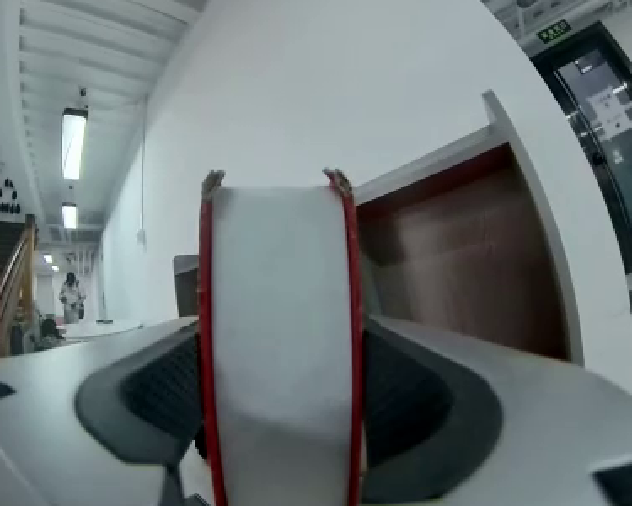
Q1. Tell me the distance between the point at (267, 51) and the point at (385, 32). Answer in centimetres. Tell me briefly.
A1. Estimated: 41.9 centimetres.

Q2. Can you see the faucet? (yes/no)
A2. No

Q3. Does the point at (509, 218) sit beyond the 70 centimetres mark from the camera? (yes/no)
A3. No

